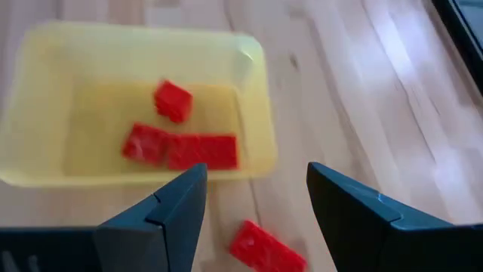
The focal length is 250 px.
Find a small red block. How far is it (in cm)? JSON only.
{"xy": [145, 148], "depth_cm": 21.6}
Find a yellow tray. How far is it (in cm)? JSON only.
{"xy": [93, 67], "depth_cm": 23.3}
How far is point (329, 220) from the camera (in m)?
0.09
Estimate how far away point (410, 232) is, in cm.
5.5
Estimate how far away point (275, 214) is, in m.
0.24
